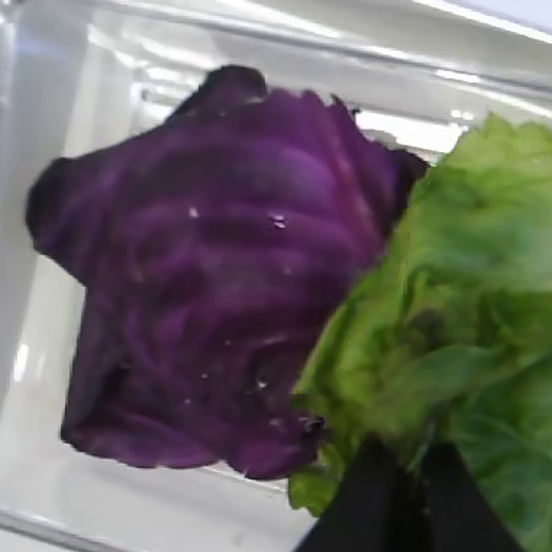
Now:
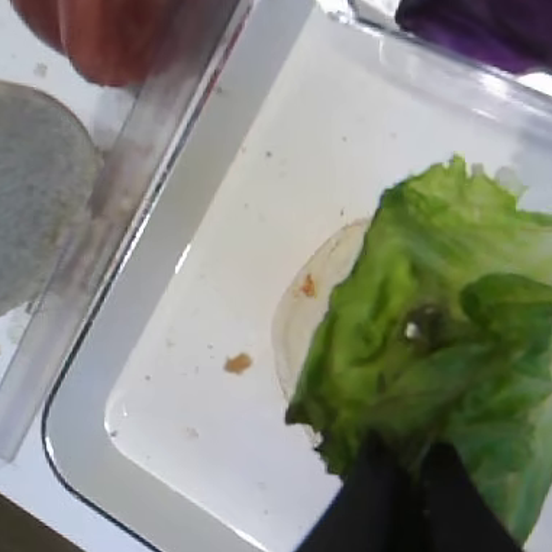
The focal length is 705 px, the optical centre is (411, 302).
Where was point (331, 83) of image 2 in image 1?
[27, 490]
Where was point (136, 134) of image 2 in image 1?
out of view
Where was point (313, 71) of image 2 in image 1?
[8, 480]
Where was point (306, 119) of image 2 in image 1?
[12, 531]
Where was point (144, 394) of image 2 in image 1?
out of view
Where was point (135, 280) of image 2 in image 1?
out of view
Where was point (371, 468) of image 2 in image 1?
on the gripper
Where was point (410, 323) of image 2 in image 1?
moved
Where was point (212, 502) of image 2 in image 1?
out of view
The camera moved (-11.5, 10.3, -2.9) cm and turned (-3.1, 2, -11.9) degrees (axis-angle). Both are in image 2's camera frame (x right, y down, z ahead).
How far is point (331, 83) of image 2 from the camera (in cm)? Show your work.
In image 1: (27, 490)
Lens distortion: small
With the camera's turn undone = (27, 490) rotated by (3.1, -2, 11.9) degrees = (-29, 367)
Disparity in x = -29 - 331 = -360 px
Pixels from centre = -29 - 411 = -440 px
Depth = (focal length * move right - pixels from centre * move ahead) / disparity = (705 * (-11.5) - (-440) * (-2.9)) / (-360) = (-8107.5 - 1276) / (-360) = -9383.5 / (-360) = 26.1 cm
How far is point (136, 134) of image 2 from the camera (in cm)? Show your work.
In image 1: out of view, so can't triangulate
Depth by eye ~ 27.0 cm
